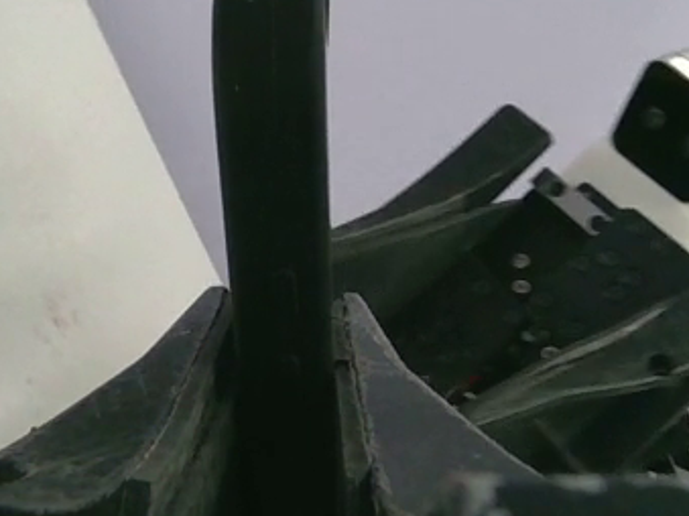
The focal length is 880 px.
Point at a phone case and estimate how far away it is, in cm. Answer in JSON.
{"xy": [273, 118], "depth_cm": 9.2}
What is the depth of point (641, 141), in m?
0.310
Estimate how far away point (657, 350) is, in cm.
26.2
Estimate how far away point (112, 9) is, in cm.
81.9
